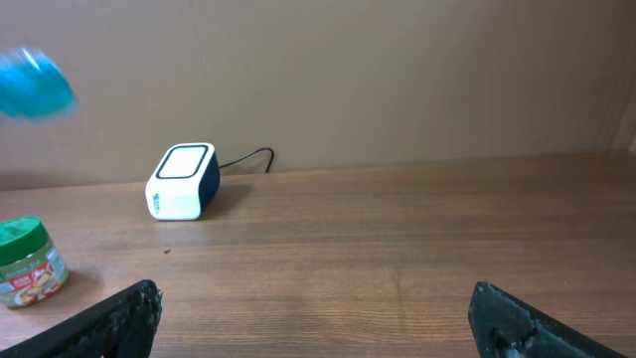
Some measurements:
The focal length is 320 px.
the jar @ <34, 272> less than 30 cm from the end effector fingertips
Answer yes or no.
Answer: no
